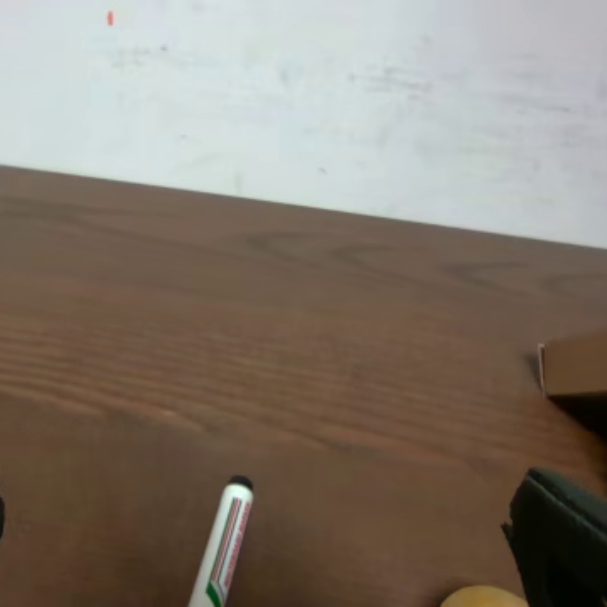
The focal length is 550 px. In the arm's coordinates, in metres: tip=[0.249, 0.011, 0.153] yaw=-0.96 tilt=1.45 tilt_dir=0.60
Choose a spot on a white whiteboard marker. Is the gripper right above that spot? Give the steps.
White whiteboard marker: at (236, 499)
Where the gripper would land: below the picture
Error right in the picture ≈ 0.011 m
Error up in the picture ≈ 0.111 m
Picture right, in the arm's axes = (cos(yaw), sin(yaw)) = (cos(-0.96), sin(-0.96)) = (0.574, -0.819)
Picture up, in the arm's axes = (-sin(yaw), cos(yaw)) = (0.819, 0.574)
Move = error right * picture right + error up * picture up = 0.011 * (0.574, -0.819) + 0.111 * (0.819, 0.574) = (0.097, 0.055) m
Target = tip + move = (0.249, 0.011) + (0.097, 0.055) = (0.346, 0.066) m
Length of the move = sqrt(0.097^2 + 0.055^2) = 0.112 m
Lined up (within 0.02 m)? 0.112 >= 0.02, so no
